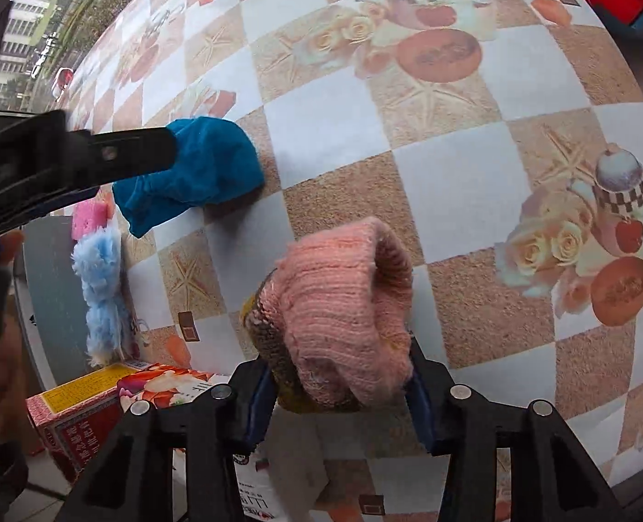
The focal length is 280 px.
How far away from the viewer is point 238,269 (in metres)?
0.18

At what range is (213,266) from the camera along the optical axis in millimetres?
186

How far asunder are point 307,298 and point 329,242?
0.055ft

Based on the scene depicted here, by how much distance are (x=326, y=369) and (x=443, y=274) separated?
86 mm

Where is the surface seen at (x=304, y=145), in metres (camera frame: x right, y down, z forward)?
(-0.011, -0.066, 0.153)

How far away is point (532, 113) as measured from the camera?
0.10 meters

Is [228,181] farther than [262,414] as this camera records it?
Yes

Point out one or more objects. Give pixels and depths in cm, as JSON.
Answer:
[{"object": "pink knitted hat", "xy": [343, 314], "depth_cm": 6.9}]

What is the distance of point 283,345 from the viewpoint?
88 millimetres

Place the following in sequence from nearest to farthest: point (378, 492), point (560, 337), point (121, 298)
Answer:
1. point (560, 337)
2. point (378, 492)
3. point (121, 298)

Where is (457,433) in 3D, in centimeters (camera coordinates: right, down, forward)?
(3.6, 4.6, 5.9)

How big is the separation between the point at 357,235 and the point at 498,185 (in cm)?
9.3

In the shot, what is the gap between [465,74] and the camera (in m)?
0.12

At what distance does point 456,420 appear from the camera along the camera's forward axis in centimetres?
6.4

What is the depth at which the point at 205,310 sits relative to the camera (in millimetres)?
194

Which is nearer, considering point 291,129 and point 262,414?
point 262,414

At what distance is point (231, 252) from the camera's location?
7.04 inches

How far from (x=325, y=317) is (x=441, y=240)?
8.8 centimetres
